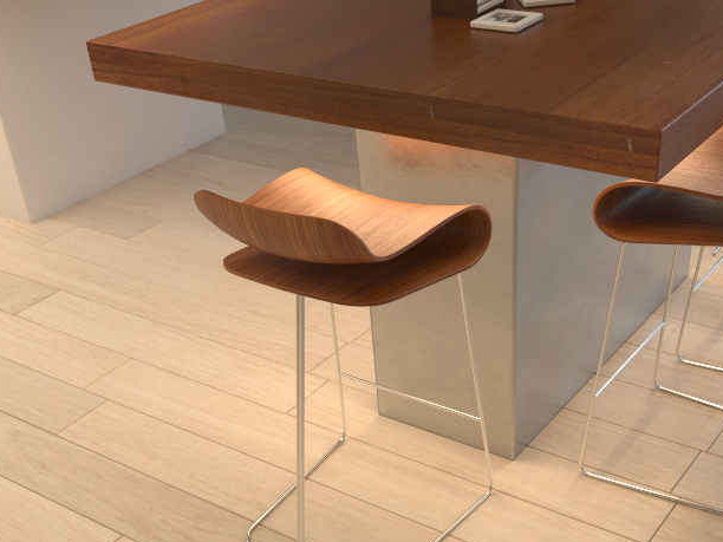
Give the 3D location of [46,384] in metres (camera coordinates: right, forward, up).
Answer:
(-0.82, 2.72, -0.30)

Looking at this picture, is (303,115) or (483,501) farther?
(483,501)

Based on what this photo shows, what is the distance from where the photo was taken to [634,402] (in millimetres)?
2435

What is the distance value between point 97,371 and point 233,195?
1.17 metres

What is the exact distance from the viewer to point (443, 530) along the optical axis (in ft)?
6.80

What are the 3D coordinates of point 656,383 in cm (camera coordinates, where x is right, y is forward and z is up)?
(72, 247, -27)

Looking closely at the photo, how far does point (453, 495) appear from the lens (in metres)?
2.17

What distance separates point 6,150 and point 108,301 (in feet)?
2.58

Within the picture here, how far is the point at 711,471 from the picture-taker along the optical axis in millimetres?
2177

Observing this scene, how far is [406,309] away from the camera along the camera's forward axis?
2275 mm

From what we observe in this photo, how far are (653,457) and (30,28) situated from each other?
246cm

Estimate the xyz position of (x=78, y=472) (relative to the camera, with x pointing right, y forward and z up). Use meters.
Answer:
(-0.65, 2.36, -0.46)

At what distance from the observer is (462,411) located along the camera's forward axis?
7.54 ft

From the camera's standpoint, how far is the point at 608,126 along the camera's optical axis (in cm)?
145

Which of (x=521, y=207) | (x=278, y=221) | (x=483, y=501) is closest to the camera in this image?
(x=278, y=221)

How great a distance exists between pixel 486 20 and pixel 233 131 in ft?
8.47

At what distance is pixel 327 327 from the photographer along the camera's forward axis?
2875 millimetres

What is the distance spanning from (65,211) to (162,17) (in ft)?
5.76

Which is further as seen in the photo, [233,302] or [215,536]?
[233,302]

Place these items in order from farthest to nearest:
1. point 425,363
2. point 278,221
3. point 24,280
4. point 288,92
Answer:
1. point 24,280
2. point 425,363
3. point 288,92
4. point 278,221

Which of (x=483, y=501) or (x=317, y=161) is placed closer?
(x=483, y=501)

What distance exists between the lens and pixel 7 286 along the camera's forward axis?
10.7 ft

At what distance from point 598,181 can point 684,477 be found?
2.20 feet
